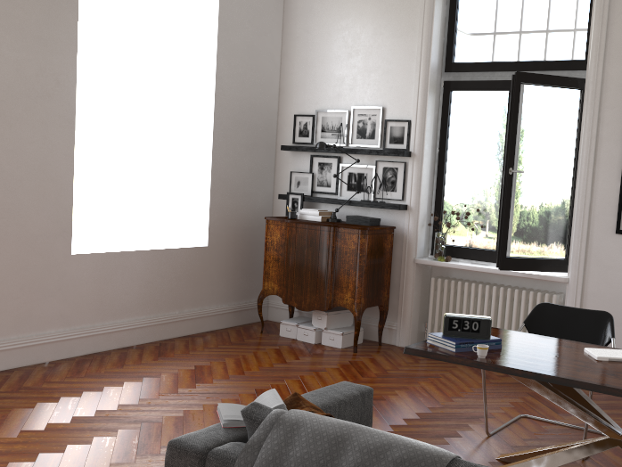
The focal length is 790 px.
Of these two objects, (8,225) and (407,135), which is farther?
(407,135)

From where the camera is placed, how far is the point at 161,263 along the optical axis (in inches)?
297

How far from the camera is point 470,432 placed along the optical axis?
5.30 m

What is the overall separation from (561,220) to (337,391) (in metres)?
4.02

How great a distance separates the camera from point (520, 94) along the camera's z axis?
688 cm

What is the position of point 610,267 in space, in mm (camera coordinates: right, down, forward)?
(2587, 295, 6683)

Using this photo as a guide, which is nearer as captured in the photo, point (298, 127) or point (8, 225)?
point (8, 225)

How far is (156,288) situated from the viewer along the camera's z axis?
7524 mm

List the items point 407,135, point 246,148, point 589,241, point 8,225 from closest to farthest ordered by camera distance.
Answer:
1. point 8,225
2. point 589,241
3. point 407,135
4. point 246,148

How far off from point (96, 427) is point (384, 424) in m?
1.89

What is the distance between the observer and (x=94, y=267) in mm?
6915

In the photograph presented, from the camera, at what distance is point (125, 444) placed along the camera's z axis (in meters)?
4.77

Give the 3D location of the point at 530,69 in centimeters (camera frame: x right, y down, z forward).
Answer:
(205, -154, 732)

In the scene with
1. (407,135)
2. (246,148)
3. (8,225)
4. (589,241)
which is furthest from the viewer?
(246,148)

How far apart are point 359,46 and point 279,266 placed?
2.39m

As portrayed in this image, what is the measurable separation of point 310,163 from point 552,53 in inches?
107

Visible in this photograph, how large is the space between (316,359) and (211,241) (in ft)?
5.76

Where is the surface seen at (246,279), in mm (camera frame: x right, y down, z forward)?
(-695, 497, 8575)

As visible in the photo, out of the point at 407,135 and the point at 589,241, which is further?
the point at 407,135

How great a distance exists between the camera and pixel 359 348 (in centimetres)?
774

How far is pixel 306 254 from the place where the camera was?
7.71 m

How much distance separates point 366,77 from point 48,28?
3130 millimetres

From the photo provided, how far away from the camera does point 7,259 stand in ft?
20.5
